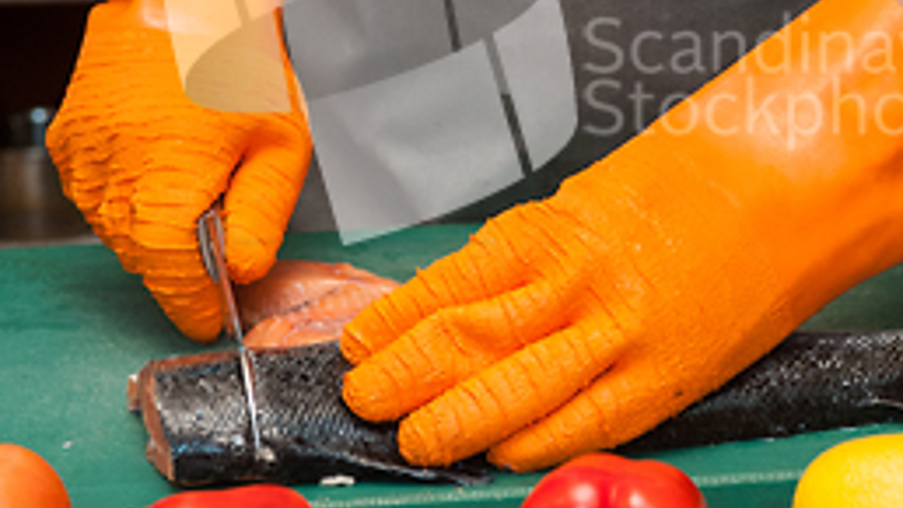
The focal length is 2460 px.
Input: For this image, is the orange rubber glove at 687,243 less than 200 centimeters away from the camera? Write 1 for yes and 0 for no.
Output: 1
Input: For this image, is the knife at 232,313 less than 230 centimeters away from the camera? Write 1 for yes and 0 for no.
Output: 1
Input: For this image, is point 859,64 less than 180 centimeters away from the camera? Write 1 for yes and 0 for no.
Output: 1
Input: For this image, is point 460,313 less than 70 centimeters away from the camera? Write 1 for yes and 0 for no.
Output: 0
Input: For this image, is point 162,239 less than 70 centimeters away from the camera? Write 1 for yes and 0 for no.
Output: 0
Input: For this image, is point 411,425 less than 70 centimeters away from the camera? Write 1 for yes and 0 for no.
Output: 0
